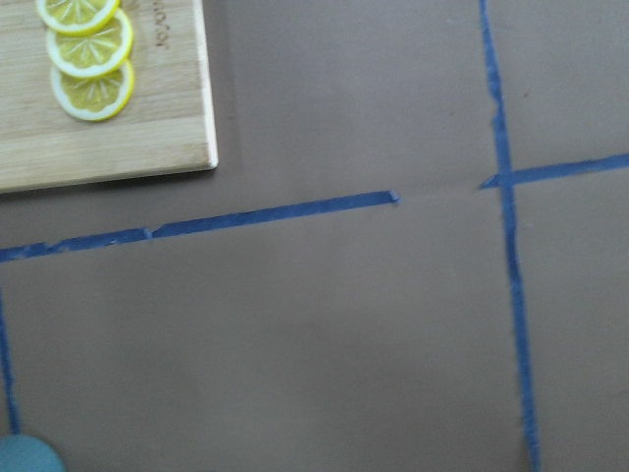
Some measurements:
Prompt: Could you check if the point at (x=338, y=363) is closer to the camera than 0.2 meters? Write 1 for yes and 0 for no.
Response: 0

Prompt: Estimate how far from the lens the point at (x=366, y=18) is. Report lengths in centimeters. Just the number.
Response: 33.3

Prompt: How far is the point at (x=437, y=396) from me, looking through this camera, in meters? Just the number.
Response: 0.346

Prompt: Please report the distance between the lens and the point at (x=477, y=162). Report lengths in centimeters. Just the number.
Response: 33.7

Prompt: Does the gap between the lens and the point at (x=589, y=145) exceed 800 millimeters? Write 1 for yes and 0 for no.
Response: 0

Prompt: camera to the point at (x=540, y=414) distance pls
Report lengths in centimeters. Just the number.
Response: 34.5

